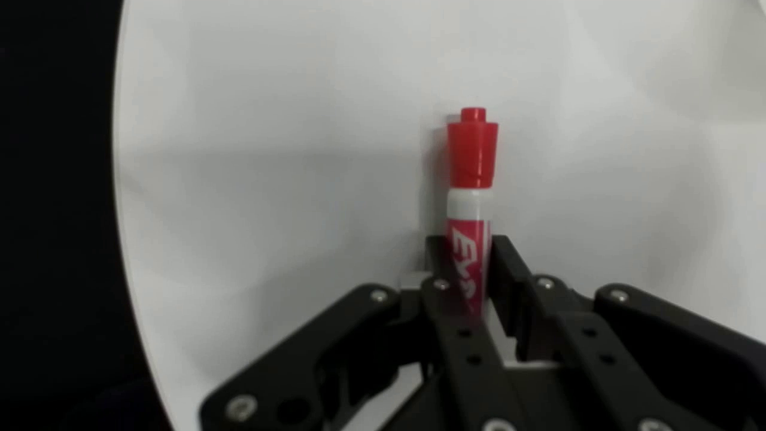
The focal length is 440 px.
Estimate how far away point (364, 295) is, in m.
0.119
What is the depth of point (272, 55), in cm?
16.8
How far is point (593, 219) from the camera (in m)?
0.179
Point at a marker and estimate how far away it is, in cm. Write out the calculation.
Position in the image: (471, 133)
Edges: (447, 211), (491, 211)
Apparent size = 491 - 447 = 44 px
Actual size ≈ 1.6 cm
Distance from the camera = focal length × actual size / apparent size = 440 × 1.6 / 44 = 16.0 cm
